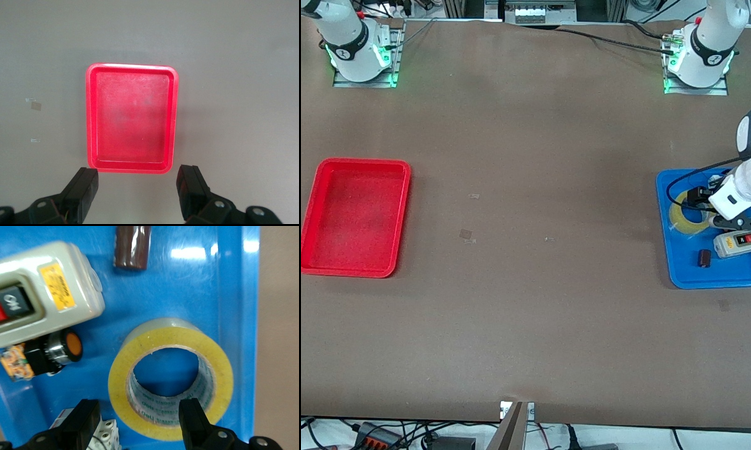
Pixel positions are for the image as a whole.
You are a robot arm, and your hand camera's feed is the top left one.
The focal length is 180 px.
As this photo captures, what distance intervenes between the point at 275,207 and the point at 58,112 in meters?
0.805

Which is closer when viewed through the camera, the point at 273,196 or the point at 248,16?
the point at 248,16

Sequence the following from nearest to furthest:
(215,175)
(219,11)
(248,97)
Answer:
(219,11)
(248,97)
(215,175)

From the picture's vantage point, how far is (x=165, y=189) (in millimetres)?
613

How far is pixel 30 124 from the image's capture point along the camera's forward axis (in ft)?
1.856

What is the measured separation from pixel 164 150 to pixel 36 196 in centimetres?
46.6

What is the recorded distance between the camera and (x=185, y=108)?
1.842 feet

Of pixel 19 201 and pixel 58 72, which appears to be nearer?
pixel 58 72

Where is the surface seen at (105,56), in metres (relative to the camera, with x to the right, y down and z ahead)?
(-0.133, -0.166, 0.530)

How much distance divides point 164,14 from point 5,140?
628 millimetres

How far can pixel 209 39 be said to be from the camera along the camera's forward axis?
525 mm

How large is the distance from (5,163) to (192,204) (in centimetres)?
67.3

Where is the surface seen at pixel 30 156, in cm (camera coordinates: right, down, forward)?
(-39.4, 14.2, 58.6)

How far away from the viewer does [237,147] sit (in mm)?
588

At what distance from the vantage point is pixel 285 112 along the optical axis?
56.8 centimetres

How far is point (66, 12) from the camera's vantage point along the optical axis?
0.507 metres

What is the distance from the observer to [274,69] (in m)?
0.543
